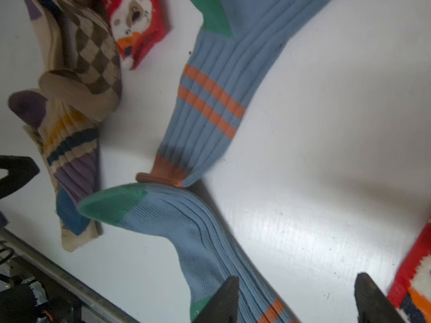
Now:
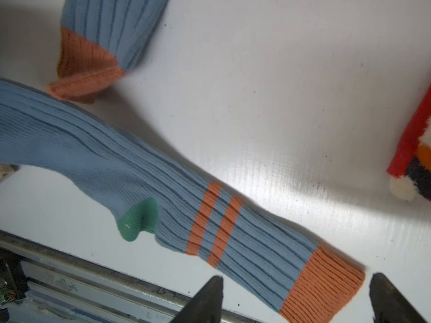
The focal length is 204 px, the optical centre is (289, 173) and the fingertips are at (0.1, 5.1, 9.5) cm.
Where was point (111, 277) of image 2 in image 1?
out of view
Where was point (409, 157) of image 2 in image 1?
[403, 293]
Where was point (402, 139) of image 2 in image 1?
[397, 275]
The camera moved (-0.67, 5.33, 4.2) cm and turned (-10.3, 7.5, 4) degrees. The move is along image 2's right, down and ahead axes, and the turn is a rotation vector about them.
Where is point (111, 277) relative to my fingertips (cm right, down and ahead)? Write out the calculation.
In image 1: out of view, so can't triangulate
Estimated depth ~ 22.1 cm
Right of the camera ~ -19.3 cm
Down from the camera ~ 10.5 cm
Offset = (right, down, depth) - fingertips = (-19.3, 10.5, 22.1) - (0.1, 5.1, 9.5) = (-19.4, 5.4, 12.6) cm
Between the fingers? no
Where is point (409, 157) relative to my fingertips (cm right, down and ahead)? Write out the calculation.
In image 1: (403, 293)
Lens distortion: small, but non-square pixels can throw off triangulation
Estimated depth ~ 11.7 cm
Right of the camera = (x - centre x) * depth / focal length = (409 - 289) * 11.7 / 204 = 6.9 cm
Down from the camera = (y - centre y) * depth / focal length = (157 - 173) * 11.7 / 204 = -0.9 cm
Offset = (right, down, depth) - fingertips = (6.9, -0.9, 11.7) - (0.1, 5.1, 9.5) = (6.8, -6.0, 2.2) cm
Between the fingers? no
